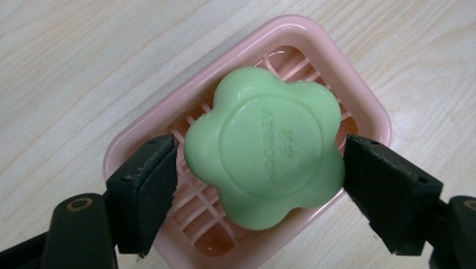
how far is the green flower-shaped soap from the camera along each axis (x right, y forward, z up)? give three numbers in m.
(0.007, 0.075, -0.006)

